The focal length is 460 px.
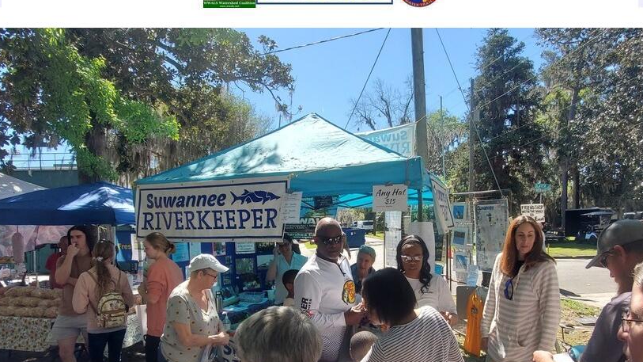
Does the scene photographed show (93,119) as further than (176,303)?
Yes

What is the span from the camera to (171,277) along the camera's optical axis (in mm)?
4404

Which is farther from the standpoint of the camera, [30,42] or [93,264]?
[30,42]

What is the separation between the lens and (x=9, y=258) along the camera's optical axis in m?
9.75

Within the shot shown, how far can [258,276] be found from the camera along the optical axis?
7.33 metres

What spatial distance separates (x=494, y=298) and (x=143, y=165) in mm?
13506

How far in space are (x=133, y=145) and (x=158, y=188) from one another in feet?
29.5

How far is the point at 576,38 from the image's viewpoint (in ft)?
82.1

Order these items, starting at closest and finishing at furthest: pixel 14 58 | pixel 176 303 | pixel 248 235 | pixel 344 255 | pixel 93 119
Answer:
pixel 176 303, pixel 344 255, pixel 248 235, pixel 14 58, pixel 93 119

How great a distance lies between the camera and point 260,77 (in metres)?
12.8

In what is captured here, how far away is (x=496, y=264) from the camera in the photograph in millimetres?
3724

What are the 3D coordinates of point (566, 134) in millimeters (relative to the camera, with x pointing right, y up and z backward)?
(14052, 2632, -26661)

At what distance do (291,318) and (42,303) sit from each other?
5.50 meters

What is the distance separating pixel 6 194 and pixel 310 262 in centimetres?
731

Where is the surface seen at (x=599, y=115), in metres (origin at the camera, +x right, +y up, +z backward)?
(13.58, 3.16, -22.73)

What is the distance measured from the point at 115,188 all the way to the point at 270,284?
2.79 metres

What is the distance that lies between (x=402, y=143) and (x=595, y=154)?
66.1 feet

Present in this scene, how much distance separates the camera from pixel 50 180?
25396 mm

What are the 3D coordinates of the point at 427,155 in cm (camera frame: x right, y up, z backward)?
(173, 40, -760)

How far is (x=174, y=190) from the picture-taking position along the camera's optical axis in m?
5.07

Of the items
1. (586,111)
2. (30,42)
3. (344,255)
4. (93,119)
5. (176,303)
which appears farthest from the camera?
(586,111)

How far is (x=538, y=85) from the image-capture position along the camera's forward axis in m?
29.3

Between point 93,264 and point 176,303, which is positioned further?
point 93,264
